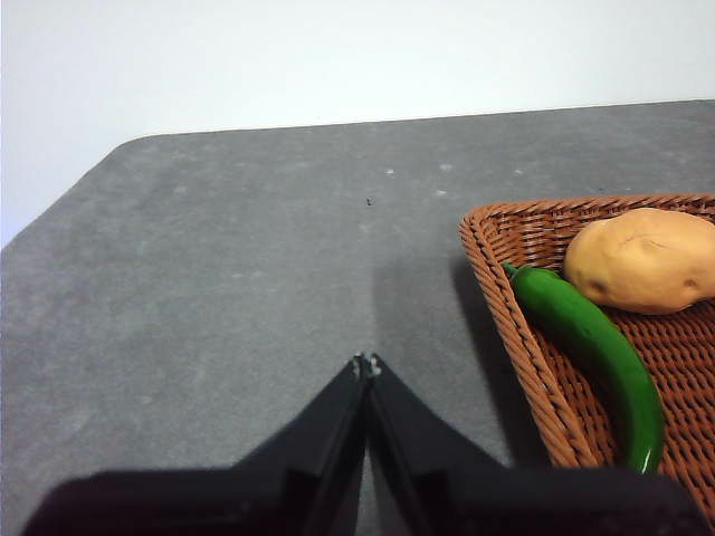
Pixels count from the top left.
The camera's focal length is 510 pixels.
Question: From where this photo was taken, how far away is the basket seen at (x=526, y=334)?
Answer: 9.6 in.

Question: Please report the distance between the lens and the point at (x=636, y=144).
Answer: 24.9 in.

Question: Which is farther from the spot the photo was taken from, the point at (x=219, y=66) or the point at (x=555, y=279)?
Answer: The point at (x=219, y=66).

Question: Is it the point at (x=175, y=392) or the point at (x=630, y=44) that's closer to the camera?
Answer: The point at (x=175, y=392).

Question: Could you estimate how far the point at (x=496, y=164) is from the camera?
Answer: 23.5 in.

